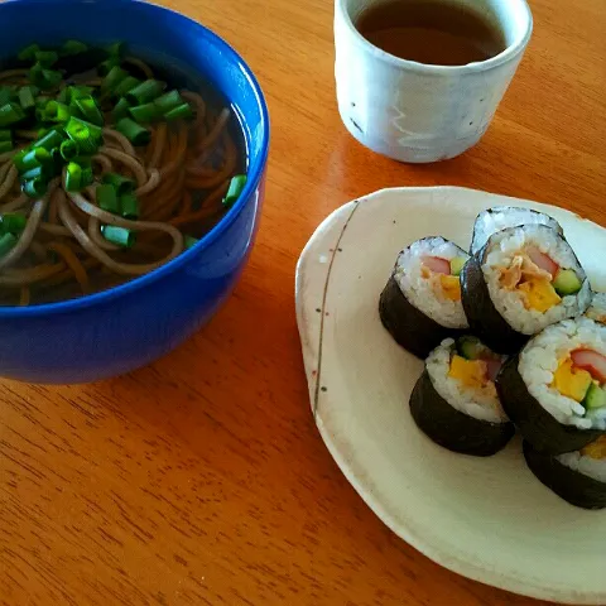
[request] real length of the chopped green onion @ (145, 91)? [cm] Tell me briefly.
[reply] I'd say 1.5 cm.
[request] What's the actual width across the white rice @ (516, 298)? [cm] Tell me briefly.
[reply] 3.8 cm
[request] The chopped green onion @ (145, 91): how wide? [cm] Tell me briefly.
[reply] My estimate is 0.8 cm.
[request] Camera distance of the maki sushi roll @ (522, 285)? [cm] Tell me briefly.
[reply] Somewhere near 38.5 cm.
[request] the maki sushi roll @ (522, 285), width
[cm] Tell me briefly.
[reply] 4.7 cm, roughly.
